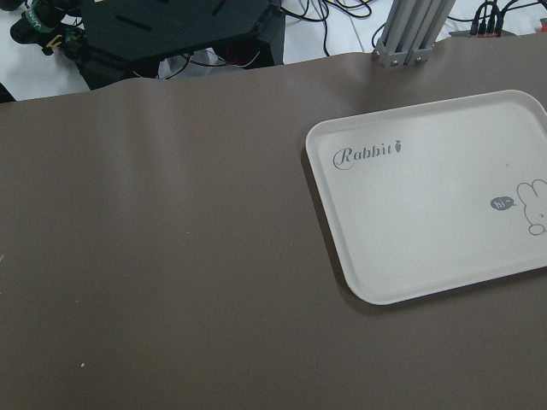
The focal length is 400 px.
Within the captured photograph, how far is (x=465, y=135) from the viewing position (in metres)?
0.48

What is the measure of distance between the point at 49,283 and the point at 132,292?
84 mm

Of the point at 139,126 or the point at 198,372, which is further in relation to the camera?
the point at 139,126

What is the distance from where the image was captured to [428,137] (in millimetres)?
481

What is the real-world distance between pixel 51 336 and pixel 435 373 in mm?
364

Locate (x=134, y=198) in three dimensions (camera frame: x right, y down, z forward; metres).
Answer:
(-0.153, -0.010, 0.436)

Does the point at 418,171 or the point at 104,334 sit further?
the point at 418,171

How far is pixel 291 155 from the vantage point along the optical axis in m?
0.47

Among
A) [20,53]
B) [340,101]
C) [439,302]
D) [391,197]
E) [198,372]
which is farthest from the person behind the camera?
[20,53]

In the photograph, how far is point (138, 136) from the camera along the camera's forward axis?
0.47 m

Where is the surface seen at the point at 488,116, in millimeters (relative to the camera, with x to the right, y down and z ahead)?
(268, -114, 496)

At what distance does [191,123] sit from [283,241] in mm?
184

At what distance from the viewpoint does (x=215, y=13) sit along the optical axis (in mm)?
525

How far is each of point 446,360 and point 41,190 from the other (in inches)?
17.91

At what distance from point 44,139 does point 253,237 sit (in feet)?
0.90

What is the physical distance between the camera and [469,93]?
0.51 m

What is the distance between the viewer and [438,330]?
0.39 meters

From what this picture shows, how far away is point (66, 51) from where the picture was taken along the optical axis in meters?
0.57

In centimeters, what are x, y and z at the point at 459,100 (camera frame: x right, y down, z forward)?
(23.2, -13.4, 49.7)

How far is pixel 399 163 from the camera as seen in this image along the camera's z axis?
1.524ft

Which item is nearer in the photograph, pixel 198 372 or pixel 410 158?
pixel 198 372

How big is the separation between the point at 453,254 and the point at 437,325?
0.254 ft

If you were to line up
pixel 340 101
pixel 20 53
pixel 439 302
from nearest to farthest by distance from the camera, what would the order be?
pixel 439 302 < pixel 340 101 < pixel 20 53
